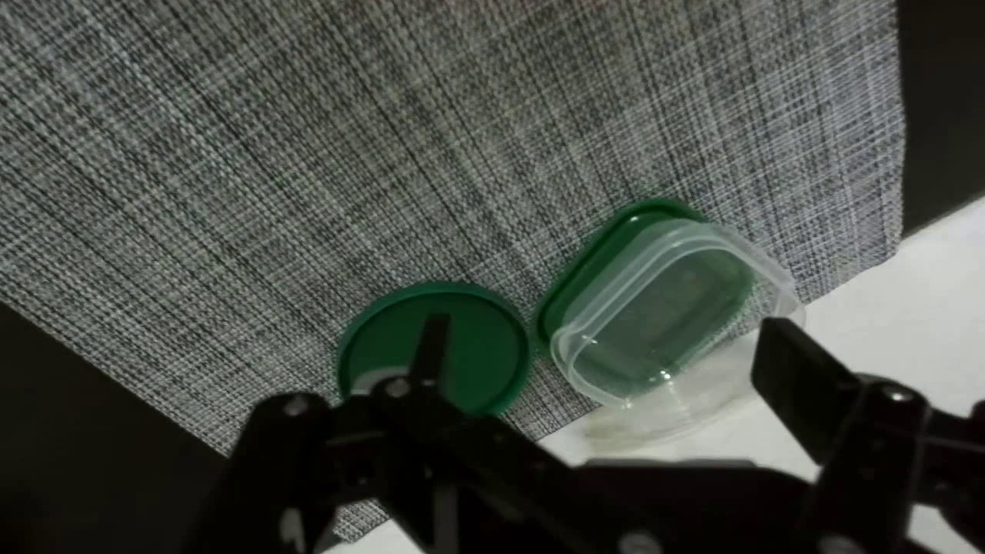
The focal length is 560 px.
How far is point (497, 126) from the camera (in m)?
0.202
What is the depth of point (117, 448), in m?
0.245
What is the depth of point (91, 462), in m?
0.247
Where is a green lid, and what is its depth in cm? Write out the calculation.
Location: (487, 355)
Opposite edges: (346, 332), (529, 358)
Size in pixels = √((529 − 346)² + (358 − 332)²) = 185 px
Physical size ≈ 8.4 cm
Distance from the camera = focal length × physical size / size in pixels = 560 × 8.4 / 185 = 25.4 cm
